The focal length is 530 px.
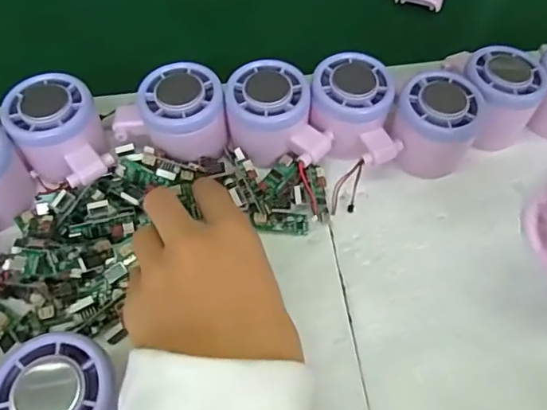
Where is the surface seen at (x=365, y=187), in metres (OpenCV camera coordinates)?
(0.065, -0.013, 0.370)

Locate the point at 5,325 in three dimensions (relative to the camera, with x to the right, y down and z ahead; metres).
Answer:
(-0.153, 0.068, 0.312)

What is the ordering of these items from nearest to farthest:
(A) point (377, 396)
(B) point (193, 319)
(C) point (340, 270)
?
(B) point (193, 319) → (A) point (377, 396) → (C) point (340, 270)

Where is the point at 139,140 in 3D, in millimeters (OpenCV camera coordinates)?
(-91, -45, 358)

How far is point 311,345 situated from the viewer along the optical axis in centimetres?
31.4

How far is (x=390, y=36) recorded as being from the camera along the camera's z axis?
62.0 cm

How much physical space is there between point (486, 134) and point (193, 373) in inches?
10.96

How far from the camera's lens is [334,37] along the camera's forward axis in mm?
634

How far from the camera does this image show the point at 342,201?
1.192ft

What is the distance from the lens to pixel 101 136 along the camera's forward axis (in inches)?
13.98

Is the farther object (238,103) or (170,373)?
(238,103)

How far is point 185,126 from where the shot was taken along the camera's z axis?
0.340m

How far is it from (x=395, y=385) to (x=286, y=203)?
12.5 cm

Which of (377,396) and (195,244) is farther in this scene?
(377,396)

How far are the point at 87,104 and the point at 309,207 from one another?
159 millimetres

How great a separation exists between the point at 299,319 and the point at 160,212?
0.105 metres

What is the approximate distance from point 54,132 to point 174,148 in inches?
2.95

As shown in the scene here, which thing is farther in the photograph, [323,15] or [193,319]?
[323,15]

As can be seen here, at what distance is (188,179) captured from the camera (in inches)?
13.79

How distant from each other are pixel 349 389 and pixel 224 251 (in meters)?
0.119

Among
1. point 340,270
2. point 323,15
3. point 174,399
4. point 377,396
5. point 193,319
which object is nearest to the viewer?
point 174,399

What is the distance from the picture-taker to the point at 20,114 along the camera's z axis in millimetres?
327

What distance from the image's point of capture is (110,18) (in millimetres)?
813
